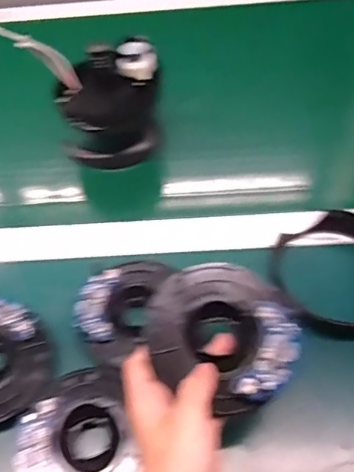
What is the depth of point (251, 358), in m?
0.318
